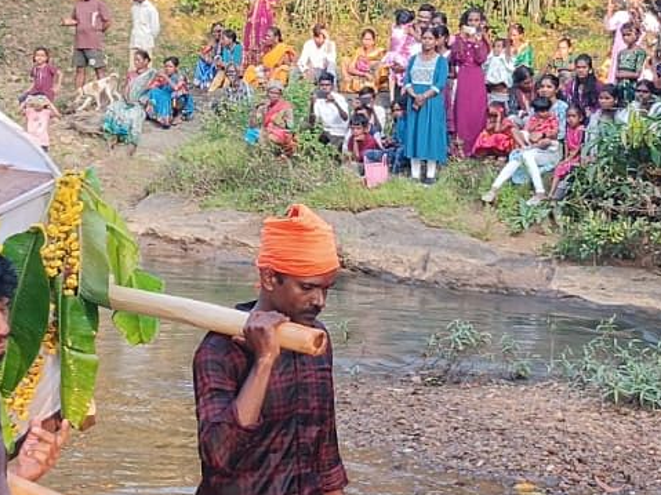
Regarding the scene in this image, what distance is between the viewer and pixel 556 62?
57.8 ft

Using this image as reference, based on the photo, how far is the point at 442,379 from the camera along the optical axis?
10.4 m

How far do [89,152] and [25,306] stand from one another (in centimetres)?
1465

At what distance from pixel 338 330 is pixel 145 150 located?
728 centimetres

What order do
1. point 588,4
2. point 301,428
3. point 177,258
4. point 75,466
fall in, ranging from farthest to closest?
point 588,4, point 177,258, point 75,466, point 301,428

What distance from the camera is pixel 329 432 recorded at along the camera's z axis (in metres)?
4.65

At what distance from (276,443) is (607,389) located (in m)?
5.34

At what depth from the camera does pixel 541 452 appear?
8.67 m

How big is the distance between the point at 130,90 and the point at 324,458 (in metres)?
15.5

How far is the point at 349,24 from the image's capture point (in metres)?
21.9

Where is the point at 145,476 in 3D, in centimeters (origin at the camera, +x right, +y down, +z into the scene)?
(-94, 116, 837)

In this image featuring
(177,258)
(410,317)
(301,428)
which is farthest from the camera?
(177,258)

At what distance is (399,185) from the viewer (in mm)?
16369

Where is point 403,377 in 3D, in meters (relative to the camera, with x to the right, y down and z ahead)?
(0.47, 0.83, 10.66)

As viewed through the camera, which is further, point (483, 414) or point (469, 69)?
point (469, 69)

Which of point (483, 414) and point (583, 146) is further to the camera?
point (583, 146)

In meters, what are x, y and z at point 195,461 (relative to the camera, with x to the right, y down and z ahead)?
(-0.71, 1.13, 8.74)

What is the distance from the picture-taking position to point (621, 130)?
46.7ft

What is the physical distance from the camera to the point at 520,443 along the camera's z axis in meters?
8.85

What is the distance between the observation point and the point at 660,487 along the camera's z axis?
8137 mm

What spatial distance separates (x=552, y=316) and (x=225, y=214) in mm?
4438

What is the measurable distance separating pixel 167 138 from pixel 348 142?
2.70m

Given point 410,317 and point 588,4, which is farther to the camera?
point 588,4
